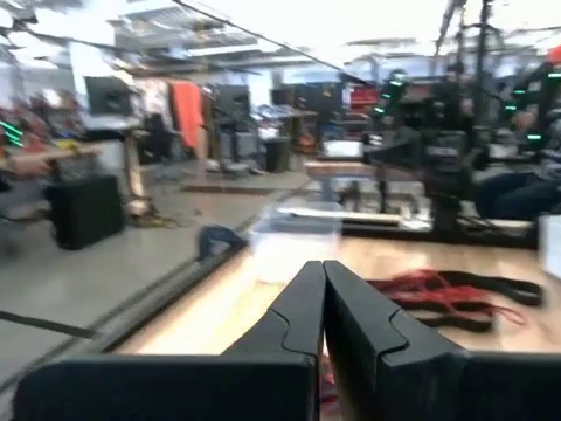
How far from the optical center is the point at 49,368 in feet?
0.114

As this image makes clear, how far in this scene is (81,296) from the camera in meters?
2.437

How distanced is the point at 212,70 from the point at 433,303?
4.914 metres

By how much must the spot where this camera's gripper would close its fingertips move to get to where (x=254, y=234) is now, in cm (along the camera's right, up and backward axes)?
(-5.3, -1.6, -46.9)

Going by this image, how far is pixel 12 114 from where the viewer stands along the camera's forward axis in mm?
3428

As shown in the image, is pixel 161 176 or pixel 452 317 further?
pixel 161 176

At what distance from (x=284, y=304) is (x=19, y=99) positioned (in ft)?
15.740

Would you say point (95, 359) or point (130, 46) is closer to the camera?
point (95, 359)

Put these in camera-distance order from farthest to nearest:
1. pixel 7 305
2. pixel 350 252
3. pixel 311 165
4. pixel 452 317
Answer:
pixel 7 305 → pixel 311 165 → pixel 350 252 → pixel 452 317

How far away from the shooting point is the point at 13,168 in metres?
3.060

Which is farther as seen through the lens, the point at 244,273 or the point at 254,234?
the point at 244,273

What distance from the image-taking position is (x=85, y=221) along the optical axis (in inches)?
129.50

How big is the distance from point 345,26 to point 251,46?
3.802 ft

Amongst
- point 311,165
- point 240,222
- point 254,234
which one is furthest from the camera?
point 240,222

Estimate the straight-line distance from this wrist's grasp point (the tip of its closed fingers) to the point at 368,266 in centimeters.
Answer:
53.8

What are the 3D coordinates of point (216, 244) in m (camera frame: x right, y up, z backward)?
(-0.119, -0.065, -0.718)

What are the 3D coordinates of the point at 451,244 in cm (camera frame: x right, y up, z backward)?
(31.9, -6.4, -69.4)

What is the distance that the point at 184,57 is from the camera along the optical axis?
4.870 meters

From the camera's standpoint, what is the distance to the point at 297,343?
0.060 meters

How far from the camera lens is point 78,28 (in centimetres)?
425.9

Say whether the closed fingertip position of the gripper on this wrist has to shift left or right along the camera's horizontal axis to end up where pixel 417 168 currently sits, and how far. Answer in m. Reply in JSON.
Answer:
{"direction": "right", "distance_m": 0.193}

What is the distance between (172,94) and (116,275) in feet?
9.317

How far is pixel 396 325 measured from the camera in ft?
0.217

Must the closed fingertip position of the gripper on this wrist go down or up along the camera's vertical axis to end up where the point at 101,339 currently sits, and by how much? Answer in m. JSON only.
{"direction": "down", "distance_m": 0.126}

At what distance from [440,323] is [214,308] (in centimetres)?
28.8

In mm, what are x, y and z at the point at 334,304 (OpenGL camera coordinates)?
(12, -21, -83)

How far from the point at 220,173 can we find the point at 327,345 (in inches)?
210.03
